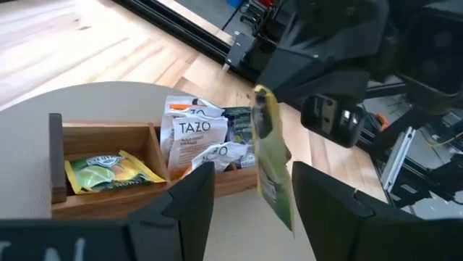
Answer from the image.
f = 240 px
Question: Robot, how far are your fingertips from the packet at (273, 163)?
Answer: Looks like 1.1 cm.

